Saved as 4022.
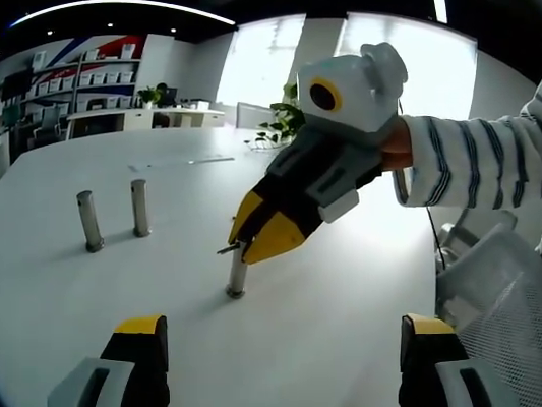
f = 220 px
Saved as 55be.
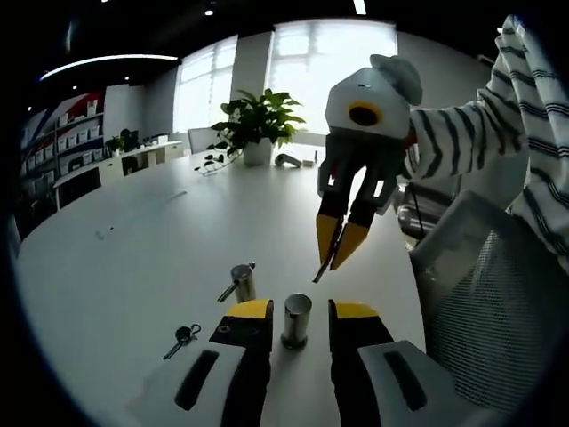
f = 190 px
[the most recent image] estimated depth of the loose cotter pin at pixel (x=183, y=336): 9 centimeters
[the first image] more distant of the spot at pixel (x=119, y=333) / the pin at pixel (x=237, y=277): The pin at pixel (x=237, y=277)
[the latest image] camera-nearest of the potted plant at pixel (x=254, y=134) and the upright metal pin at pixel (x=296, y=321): The upright metal pin
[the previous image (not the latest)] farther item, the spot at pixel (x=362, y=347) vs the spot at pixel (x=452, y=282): The spot at pixel (x=452, y=282)
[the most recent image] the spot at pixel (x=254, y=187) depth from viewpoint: 54 centimeters
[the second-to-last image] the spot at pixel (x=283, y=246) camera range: 15 centimeters
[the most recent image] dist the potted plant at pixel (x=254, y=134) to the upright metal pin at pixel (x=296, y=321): 72 centimeters
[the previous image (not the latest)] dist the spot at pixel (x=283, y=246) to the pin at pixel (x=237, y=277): 6 centimeters
